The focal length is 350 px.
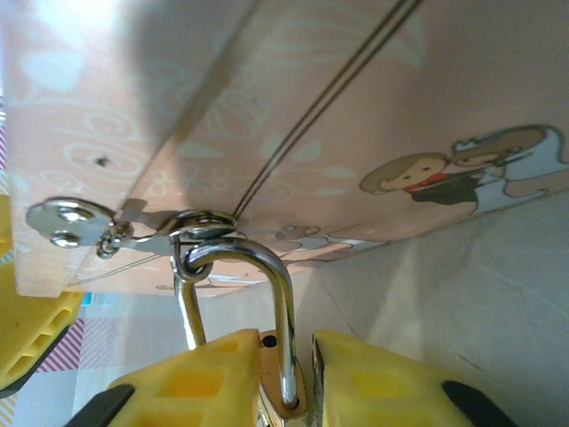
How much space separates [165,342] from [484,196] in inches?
8.81

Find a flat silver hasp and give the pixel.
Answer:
[84, 222]

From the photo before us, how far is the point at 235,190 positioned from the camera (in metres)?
0.073

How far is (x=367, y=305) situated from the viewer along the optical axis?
10.1cm

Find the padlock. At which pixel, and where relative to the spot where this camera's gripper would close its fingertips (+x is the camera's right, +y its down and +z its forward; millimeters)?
(284,294), offset (-1, -15, -6)

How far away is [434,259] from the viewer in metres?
0.086

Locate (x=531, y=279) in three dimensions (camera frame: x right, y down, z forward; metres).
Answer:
(0.050, 0.013, 0.069)

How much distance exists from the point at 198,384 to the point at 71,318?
130 mm

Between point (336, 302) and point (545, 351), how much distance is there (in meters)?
0.056

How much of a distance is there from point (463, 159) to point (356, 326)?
0.195ft

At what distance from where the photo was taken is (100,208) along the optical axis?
77 millimetres

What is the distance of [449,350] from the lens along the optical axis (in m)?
0.080

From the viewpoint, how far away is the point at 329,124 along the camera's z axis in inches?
2.19

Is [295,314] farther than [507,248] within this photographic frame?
Yes

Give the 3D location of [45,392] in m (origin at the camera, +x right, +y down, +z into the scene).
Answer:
(-0.396, 0.300, 0.584)

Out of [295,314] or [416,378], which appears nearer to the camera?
[416,378]

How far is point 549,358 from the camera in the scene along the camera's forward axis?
0.211 feet

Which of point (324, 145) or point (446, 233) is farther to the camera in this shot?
point (446, 233)

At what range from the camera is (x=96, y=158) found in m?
0.061
